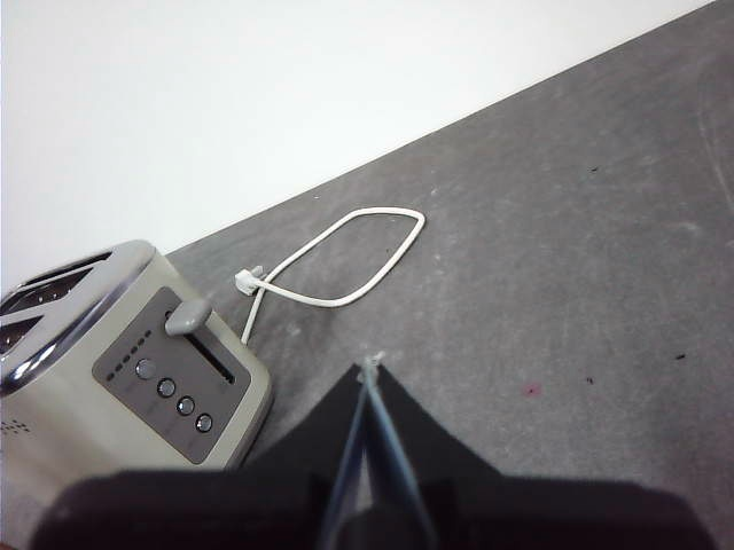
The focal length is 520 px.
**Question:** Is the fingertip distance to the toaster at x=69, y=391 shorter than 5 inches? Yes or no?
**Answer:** No

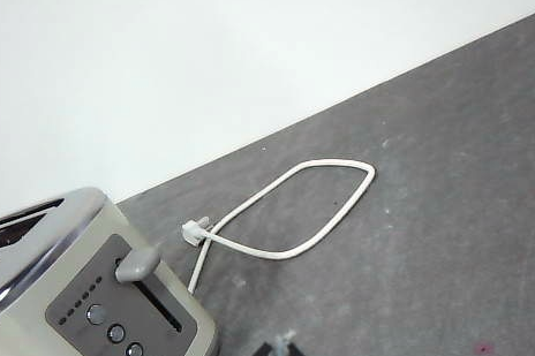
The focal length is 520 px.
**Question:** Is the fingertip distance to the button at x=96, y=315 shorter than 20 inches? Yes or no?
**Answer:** Yes

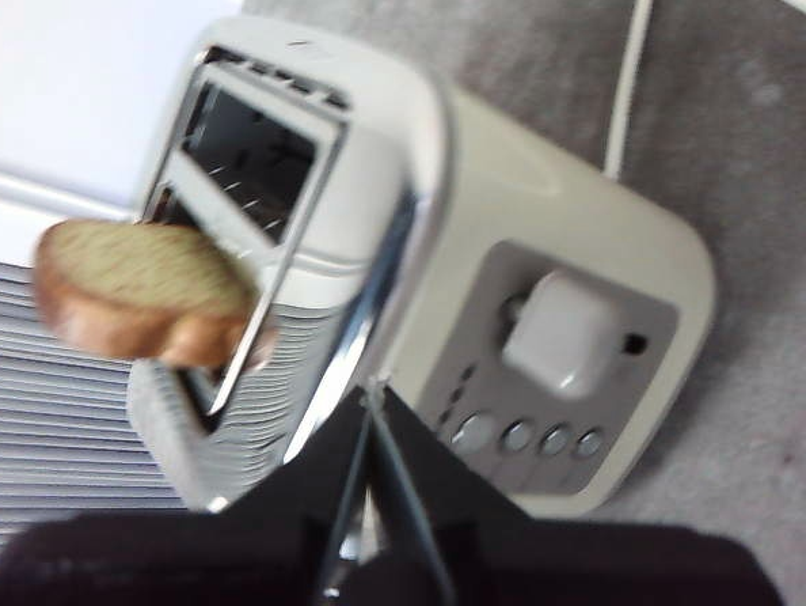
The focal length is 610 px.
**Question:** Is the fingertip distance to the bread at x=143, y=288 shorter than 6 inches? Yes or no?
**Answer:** Yes

